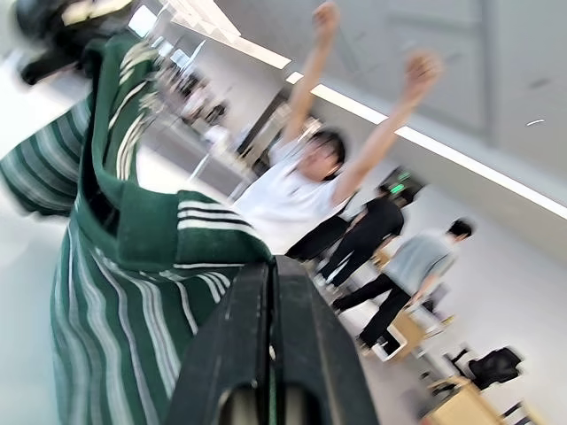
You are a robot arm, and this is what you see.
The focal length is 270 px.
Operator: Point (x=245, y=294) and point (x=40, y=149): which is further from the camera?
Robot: Point (x=40, y=149) sits farther back.
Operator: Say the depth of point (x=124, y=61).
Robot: Close to 0.19m.
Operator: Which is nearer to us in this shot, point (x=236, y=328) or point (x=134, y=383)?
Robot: Should be point (x=236, y=328).
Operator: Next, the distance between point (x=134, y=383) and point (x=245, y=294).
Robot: Roughly 0.14m in a straight line.
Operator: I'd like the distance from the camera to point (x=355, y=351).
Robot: It's about 0.06m away.
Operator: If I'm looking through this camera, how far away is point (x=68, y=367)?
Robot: Close to 0.18m.
